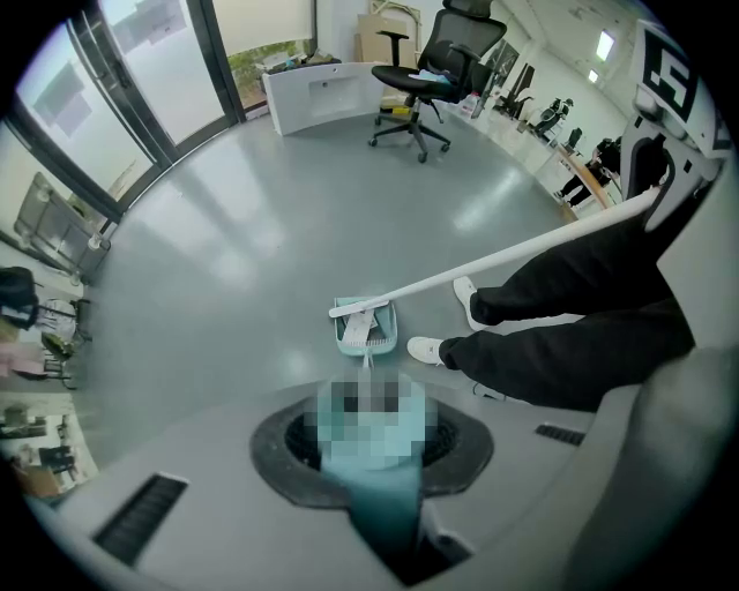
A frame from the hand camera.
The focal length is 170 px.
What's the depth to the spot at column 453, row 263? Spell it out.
Thirty-four inches

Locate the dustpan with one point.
column 367, row 327

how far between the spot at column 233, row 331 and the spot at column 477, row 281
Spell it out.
Forty-eight inches

